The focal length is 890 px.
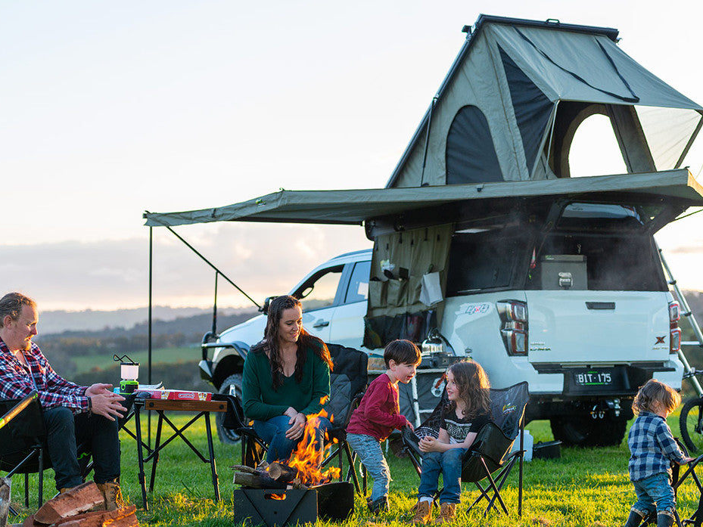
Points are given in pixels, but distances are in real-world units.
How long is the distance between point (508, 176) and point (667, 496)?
13.2ft

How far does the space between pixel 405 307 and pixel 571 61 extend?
2.92 metres

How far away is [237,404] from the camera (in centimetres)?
568

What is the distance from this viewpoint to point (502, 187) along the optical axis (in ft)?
21.7

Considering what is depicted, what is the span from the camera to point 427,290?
7.57 meters

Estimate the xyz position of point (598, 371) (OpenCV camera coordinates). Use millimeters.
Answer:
(1961, 861, 7046)

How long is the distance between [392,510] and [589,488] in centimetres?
160

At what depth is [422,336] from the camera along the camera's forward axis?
7673 mm

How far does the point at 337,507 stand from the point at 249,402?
80cm

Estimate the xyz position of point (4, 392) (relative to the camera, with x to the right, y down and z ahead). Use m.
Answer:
(-1.77, 0.66, 4.53)

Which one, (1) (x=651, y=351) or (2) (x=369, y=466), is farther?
(1) (x=651, y=351)

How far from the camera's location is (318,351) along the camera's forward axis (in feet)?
17.1

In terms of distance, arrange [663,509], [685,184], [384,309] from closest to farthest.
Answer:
[663,509], [685,184], [384,309]

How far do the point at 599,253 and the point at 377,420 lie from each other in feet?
11.1

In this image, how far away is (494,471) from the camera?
4.94m

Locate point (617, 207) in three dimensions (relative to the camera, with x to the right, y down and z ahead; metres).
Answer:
(2.21, -0.46, 7.37)

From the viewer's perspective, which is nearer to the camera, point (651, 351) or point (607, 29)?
point (651, 351)

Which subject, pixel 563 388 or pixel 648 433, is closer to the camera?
pixel 648 433

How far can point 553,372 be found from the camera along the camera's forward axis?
6.87m

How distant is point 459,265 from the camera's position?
7.69 m

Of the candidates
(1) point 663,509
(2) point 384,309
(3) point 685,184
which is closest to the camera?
(1) point 663,509

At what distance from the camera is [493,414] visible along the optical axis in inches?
201

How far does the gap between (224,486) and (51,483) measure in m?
1.29
